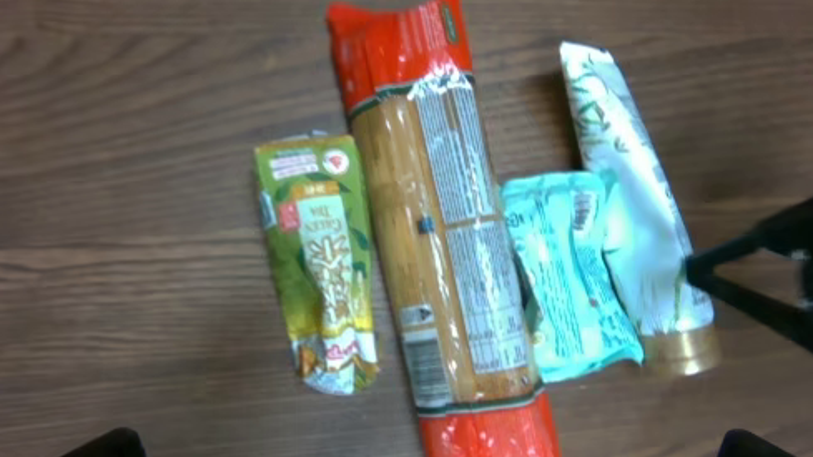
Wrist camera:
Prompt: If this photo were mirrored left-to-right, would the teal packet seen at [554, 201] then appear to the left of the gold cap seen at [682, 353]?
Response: no

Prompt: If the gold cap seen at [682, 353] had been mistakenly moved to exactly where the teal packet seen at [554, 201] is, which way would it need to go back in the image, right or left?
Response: right

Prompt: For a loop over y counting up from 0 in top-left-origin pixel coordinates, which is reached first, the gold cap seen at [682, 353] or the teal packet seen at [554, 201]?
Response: the teal packet

